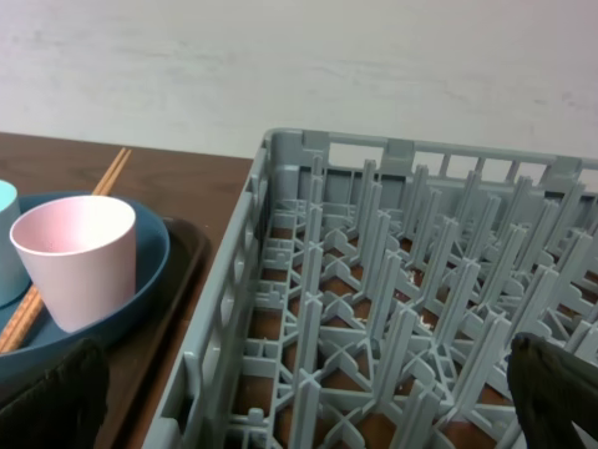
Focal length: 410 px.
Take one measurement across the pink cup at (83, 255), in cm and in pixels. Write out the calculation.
True size ≈ 7.1 cm
Opposite edges: (34, 281), (134, 229)
Size in the image = √((134 − 34)² + (281 − 229)²) = 113 px
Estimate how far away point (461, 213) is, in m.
0.450
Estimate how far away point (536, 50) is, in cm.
51.9
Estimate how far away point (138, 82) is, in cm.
57.9
